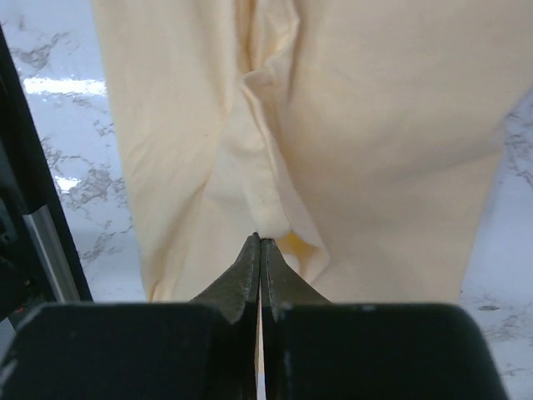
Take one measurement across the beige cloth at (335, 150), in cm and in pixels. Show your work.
Physical size ~ 24.6 cm
Opposite edges: (120, 150), (500, 150)
Apparent size = 500 - 120 = 380 px
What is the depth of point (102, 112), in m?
0.237
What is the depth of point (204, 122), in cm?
21.1
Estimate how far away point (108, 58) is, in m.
0.206
